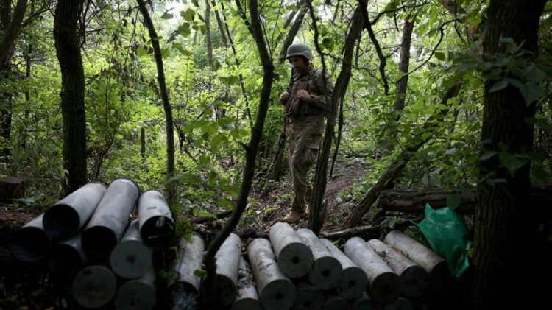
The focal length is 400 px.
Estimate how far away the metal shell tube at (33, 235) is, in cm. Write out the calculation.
Opposite edges: (37, 216), (37, 261)
Real size ≈ 32.0 cm
Size in the image = 261 - 216 = 45 px
Depth = focal length * real size / size in the image = 400 * 32.0 / 45 = 284.4 cm
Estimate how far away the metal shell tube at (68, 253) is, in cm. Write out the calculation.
Opposite edges: (72, 237), (71, 273)
Real size ≈ 25.3 cm
Size in the image = sqrt((72 - 71)^2 + (273 - 237)^2) = 36 px
Depth = focal length * real size / size in the image = 400 * 25.3 / 36 = 281.1 cm
